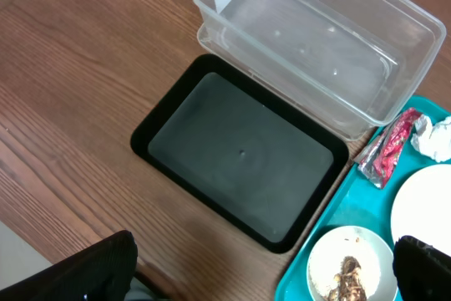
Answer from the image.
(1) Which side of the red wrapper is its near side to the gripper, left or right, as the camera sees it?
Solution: Left.
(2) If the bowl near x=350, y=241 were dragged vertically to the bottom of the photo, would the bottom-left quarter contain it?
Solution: No.
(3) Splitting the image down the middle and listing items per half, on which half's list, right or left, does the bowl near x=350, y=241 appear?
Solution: Right.
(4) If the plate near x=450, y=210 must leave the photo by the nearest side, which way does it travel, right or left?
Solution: Right.
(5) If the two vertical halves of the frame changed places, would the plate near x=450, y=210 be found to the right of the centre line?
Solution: No.
